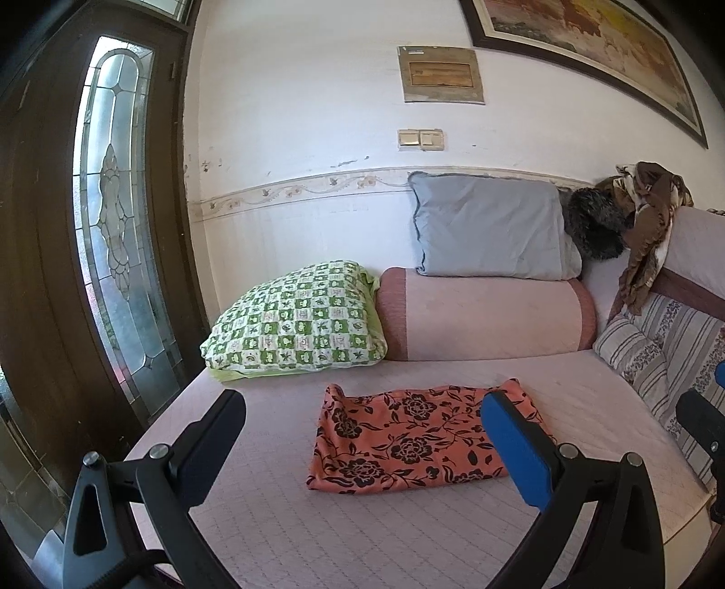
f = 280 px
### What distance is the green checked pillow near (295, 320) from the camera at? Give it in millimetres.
About 761 mm

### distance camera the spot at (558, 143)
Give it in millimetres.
About 800 mm

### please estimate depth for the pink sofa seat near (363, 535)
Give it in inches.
About 13.0 in

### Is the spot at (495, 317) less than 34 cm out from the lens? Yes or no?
No

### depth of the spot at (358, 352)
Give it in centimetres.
About 75.6 cm

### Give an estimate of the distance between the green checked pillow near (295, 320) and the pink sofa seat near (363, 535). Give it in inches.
About 22.4 in

